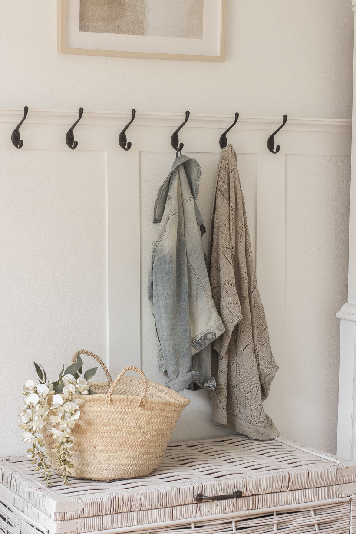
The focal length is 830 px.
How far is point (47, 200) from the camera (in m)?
2.228
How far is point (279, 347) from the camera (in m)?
2.445
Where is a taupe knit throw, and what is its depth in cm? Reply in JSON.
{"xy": [238, 313], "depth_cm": 223.0}
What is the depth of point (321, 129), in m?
2.442
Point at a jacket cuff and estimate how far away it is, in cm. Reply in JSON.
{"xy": [182, 381], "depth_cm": 219.8}
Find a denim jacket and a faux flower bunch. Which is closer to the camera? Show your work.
Denim jacket: pixel (182, 282), depth ≈ 224.5 cm
Faux flower bunch: pixel (61, 416), depth ≈ 192.1 cm
Depths: 192.1 < 224.5
Answer: faux flower bunch
